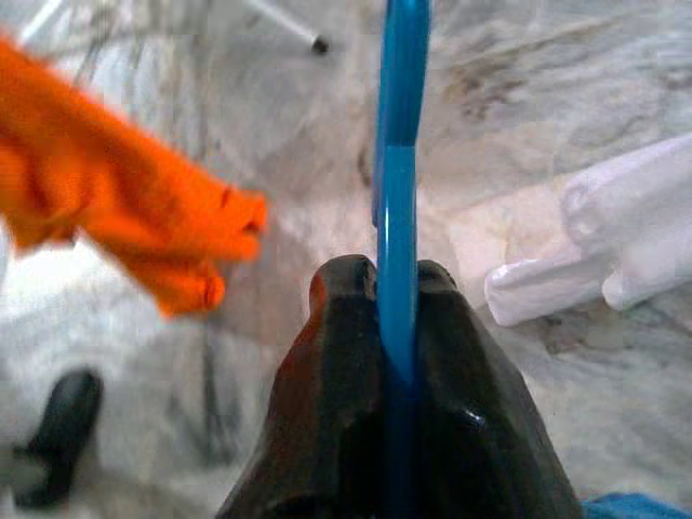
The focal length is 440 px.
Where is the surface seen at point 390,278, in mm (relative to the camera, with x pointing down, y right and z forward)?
(4, 7, 69)

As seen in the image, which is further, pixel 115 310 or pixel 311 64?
pixel 311 64

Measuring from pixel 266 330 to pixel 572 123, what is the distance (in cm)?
69.7

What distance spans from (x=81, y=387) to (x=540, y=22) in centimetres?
108.8

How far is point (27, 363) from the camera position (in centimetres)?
64.3

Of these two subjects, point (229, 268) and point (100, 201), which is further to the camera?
point (229, 268)

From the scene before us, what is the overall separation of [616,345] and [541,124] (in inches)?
16.75

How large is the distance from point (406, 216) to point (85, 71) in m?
0.95

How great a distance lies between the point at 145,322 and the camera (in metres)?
0.67

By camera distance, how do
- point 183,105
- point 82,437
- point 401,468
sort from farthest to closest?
1. point 183,105
2. point 82,437
3. point 401,468

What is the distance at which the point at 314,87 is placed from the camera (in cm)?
83.5

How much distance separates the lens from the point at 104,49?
2.739 ft

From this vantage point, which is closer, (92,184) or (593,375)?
(92,184)

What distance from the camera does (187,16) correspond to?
2.858 ft

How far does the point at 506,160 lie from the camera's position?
2.650ft

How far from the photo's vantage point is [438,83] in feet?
2.81

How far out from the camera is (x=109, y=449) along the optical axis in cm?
61.6

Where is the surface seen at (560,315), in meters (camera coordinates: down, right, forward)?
(0.098, 0.348, 0.708)

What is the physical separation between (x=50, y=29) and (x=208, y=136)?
1.286 feet

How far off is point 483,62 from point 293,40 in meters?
0.38

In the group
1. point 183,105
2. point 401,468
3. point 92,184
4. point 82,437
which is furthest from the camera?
point 183,105

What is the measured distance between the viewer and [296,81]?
83.6 cm

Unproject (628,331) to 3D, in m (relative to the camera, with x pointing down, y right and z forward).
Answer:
(0.125, 0.459, 0.708)
